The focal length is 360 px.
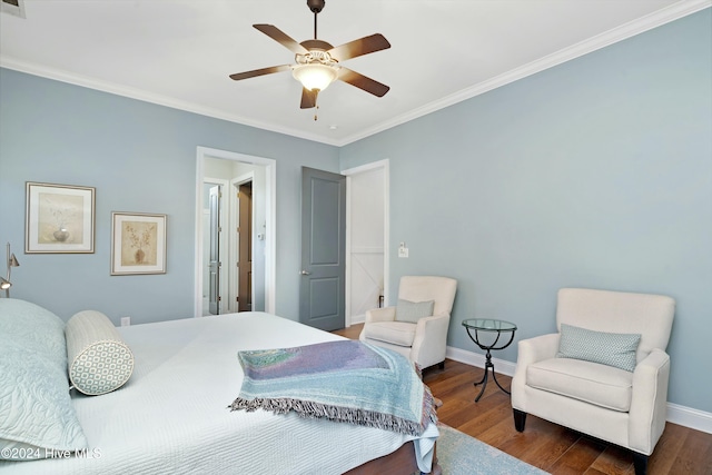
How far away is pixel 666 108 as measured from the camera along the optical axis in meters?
2.56

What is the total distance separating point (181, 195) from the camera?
409 cm

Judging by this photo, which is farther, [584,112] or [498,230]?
[498,230]

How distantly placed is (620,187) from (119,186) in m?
4.58

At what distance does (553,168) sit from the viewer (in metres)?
3.14

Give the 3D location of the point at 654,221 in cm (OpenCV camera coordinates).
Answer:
(216, -11, 259)

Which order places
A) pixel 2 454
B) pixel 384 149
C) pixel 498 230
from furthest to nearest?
pixel 384 149 → pixel 498 230 → pixel 2 454

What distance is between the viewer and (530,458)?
2033 millimetres

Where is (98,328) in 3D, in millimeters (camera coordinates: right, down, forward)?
(-1103, 391, 1535)

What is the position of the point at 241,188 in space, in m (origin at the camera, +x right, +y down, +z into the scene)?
(-1.99, -0.85, 6.24)

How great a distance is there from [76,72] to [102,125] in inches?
19.3

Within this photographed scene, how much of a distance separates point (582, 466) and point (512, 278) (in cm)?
169

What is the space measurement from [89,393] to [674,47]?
395 cm

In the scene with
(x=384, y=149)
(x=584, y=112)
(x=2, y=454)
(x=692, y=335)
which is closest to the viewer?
(x=2, y=454)

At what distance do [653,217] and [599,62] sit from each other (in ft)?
4.31

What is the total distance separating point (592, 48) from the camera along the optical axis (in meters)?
2.90

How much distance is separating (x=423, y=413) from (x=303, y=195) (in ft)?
12.1

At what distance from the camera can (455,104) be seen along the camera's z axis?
3.94 m

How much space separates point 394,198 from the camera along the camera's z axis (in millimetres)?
4637

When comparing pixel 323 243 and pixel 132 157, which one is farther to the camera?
pixel 323 243

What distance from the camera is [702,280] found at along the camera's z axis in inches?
94.0

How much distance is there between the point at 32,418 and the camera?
3.05ft

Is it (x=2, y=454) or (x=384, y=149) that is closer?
(x=2, y=454)
